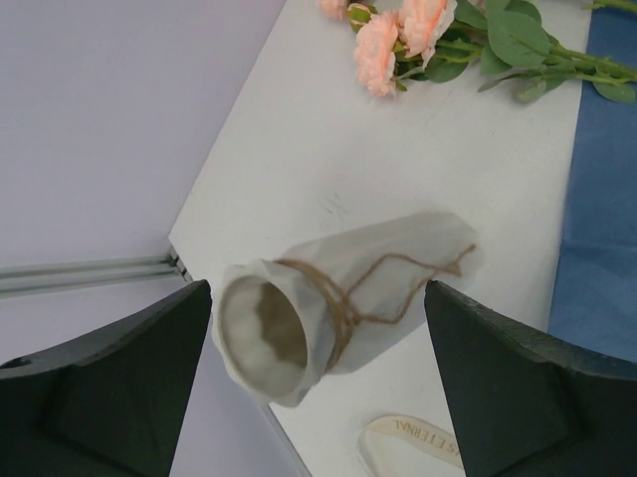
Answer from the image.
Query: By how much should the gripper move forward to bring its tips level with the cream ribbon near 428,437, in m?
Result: 0.014 m
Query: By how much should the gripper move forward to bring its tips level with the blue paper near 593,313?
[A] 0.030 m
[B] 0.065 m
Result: [B]
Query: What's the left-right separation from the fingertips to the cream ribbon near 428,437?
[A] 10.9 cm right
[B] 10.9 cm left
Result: [A]
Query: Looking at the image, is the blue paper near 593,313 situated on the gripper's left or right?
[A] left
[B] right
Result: [B]
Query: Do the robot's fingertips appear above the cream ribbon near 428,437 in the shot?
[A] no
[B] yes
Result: [B]
